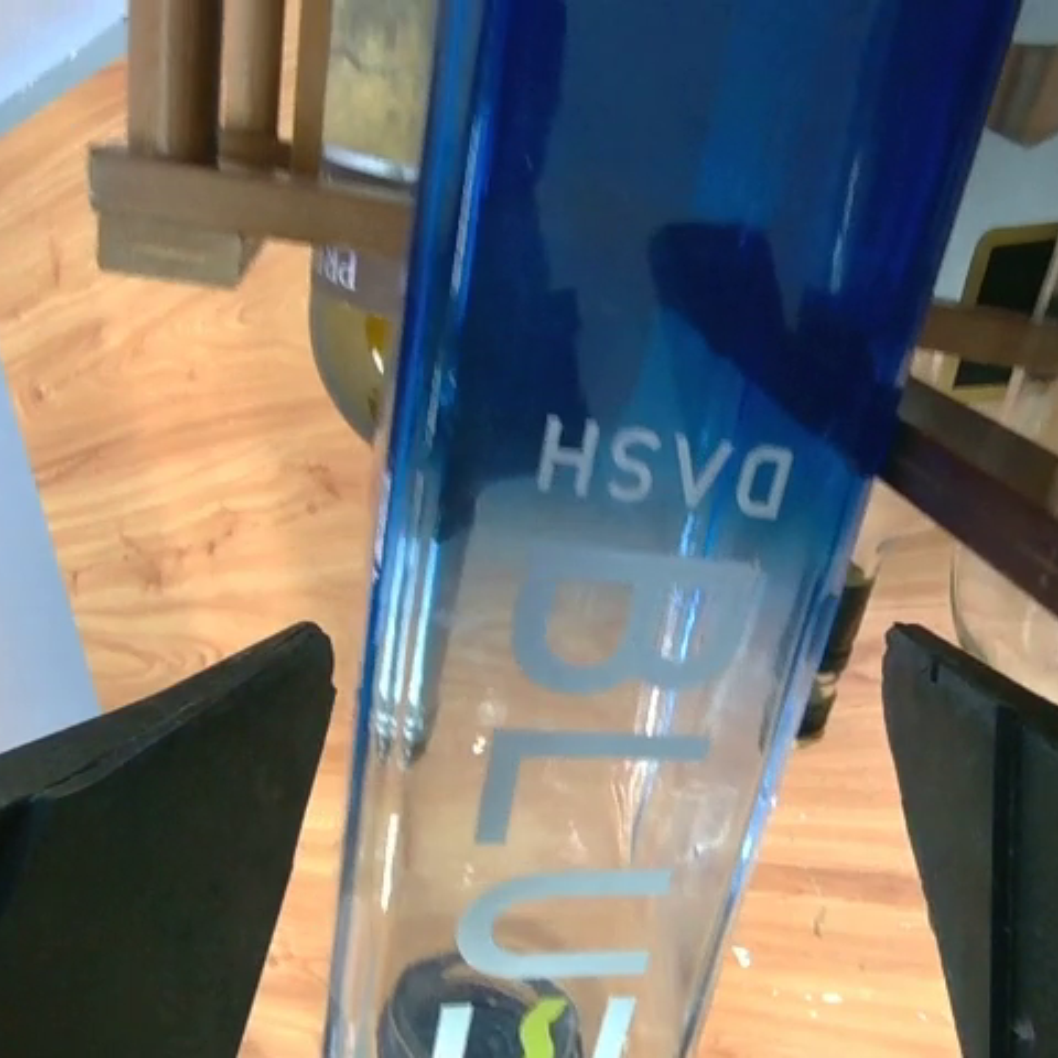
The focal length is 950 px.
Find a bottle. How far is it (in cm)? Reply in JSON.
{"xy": [695, 166], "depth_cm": 9.5}
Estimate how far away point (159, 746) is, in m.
0.096
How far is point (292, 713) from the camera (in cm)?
13.2
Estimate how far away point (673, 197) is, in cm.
9.6
